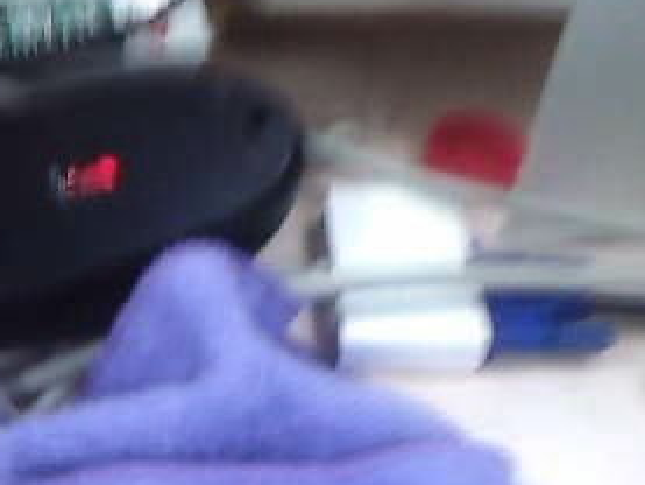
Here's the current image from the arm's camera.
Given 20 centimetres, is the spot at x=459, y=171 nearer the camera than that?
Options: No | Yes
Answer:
No
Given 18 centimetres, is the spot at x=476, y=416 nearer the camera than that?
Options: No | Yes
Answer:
No
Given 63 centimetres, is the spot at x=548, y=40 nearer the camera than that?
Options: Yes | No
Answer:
Yes
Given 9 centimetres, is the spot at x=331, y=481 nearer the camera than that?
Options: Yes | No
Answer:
No
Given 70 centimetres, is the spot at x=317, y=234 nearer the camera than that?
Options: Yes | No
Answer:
Yes
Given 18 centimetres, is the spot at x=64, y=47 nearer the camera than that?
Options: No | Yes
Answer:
No
